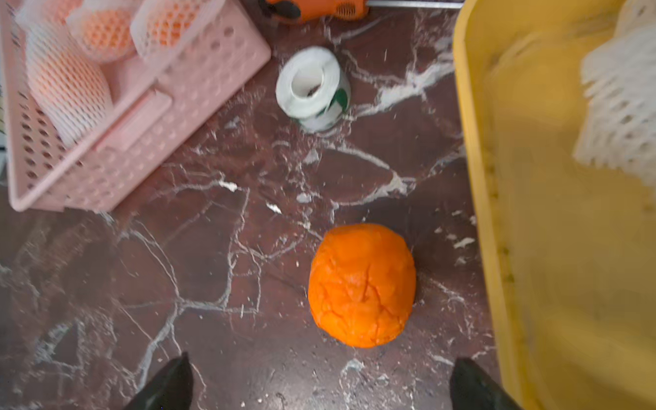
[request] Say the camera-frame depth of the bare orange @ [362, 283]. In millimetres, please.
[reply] 173 mm
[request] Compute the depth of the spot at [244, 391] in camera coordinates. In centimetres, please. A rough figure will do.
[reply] 25 cm
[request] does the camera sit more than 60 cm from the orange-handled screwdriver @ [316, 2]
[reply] no
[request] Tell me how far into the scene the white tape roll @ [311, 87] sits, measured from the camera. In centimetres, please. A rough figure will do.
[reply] 25 cm
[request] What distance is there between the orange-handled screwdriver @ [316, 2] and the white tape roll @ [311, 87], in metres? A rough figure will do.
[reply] 0.07 m
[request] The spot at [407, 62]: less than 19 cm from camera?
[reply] no
